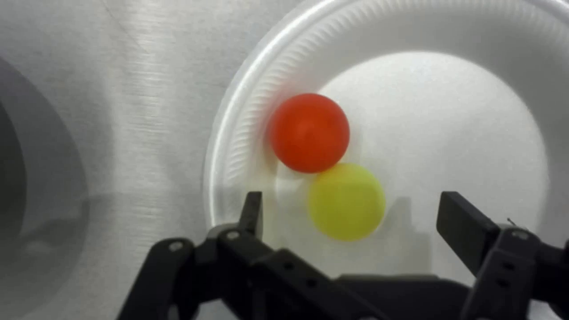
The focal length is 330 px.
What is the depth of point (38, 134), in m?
0.19
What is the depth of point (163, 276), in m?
0.09
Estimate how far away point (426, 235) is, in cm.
19.3
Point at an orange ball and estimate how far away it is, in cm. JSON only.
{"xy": [309, 132], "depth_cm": 15.2}
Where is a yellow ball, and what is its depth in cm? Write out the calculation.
Pixel: (346, 202)
Endpoints: (307, 202), (385, 202)
Apparent size = 385 - 307 = 78 px
Physical size: about 4.1 cm
Distance from the camera = focal length * physical size / apparent size = 330 * 4.1 / 78 = 17.3 cm
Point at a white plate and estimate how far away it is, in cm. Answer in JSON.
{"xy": [457, 134], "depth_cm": 18.1}
